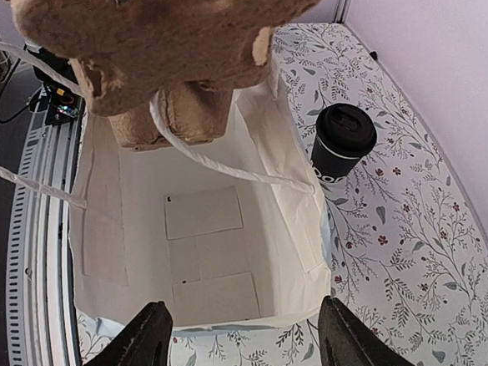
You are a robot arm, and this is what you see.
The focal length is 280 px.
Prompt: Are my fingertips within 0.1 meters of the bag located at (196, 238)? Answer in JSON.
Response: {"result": false}

